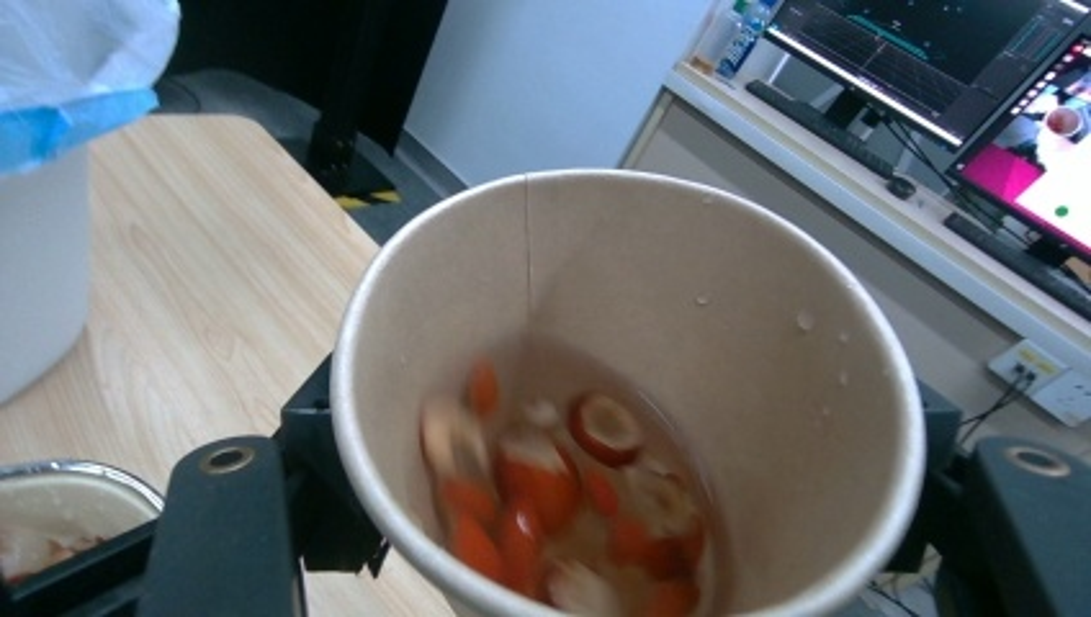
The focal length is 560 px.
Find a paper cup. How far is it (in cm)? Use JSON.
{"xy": [719, 335], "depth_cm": 10.6}
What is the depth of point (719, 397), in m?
0.11
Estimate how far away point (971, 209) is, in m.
1.44
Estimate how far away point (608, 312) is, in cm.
12.1
